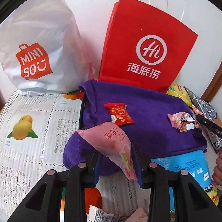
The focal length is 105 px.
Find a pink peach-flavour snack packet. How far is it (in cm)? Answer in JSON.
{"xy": [109, 141], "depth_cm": 8.9}
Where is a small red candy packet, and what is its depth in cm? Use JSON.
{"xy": [120, 114], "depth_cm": 22.1}
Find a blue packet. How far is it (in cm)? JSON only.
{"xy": [187, 164], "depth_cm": 13.3}
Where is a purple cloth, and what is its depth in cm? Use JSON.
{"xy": [153, 109], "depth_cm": 29.7}
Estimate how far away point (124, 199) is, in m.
0.134
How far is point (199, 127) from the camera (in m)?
0.233
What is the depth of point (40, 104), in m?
0.208
